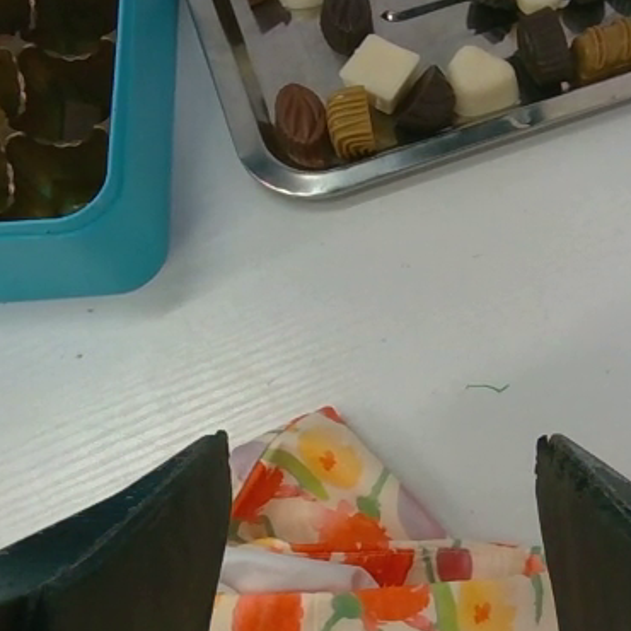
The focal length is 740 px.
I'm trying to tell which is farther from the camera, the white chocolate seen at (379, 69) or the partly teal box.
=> the white chocolate
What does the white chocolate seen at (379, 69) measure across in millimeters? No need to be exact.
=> 29 mm
